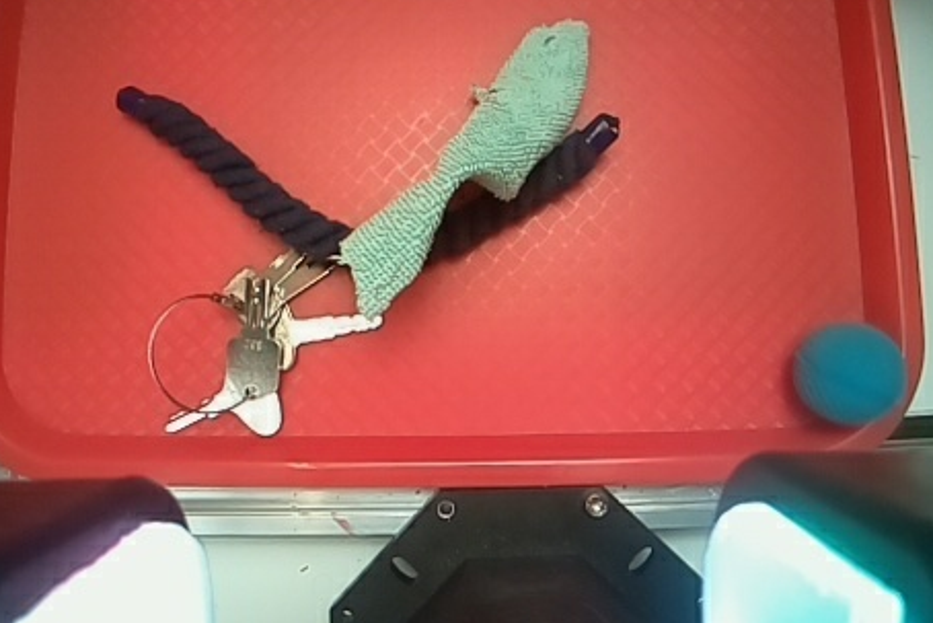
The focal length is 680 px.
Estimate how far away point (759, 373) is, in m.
0.283
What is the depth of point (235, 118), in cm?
29.8
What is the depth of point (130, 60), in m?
0.302
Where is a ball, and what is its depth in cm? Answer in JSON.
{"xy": [849, 373], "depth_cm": 25.9}
